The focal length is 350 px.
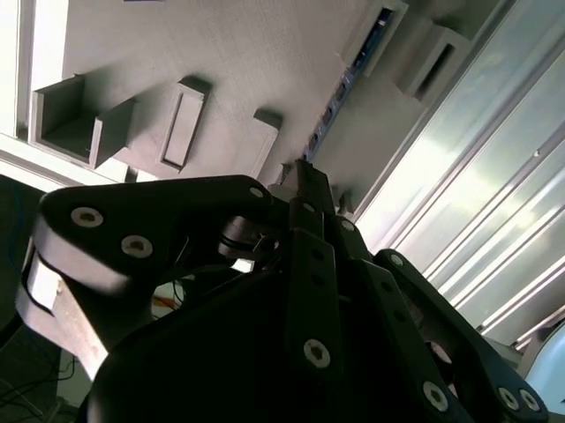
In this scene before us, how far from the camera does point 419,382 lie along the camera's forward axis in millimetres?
69

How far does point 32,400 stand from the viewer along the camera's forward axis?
1.935m

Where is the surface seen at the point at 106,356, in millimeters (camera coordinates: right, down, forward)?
(-30, 26, 60)

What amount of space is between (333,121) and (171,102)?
96mm

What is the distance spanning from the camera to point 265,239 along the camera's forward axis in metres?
0.116

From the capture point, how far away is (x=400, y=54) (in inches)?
7.47

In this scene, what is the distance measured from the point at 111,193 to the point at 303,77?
146mm

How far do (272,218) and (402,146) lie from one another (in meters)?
0.138

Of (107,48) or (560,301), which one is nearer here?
(107,48)

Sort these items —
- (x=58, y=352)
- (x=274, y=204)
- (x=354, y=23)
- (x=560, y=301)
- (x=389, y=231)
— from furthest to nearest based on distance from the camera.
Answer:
(x=58, y=352)
(x=560, y=301)
(x=389, y=231)
(x=354, y=23)
(x=274, y=204)

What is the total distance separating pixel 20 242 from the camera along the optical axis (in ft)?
4.666

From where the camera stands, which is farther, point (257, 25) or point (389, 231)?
point (389, 231)

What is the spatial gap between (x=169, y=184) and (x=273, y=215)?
1.43 inches

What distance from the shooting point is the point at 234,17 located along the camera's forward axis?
187mm

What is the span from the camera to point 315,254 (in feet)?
0.322

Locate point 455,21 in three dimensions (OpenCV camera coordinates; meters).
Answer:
(0.090, -0.098, 0.180)

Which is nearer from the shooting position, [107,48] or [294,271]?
[294,271]

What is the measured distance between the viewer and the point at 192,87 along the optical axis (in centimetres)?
20.0

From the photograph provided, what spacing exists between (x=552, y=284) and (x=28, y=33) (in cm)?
40.6

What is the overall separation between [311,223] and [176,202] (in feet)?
0.150

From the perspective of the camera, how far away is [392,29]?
0.533 ft

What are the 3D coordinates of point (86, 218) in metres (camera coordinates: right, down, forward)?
(-0.043, 0.002, 0.076)

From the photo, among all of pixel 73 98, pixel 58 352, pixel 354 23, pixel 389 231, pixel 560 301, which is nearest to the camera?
pixel 354 23
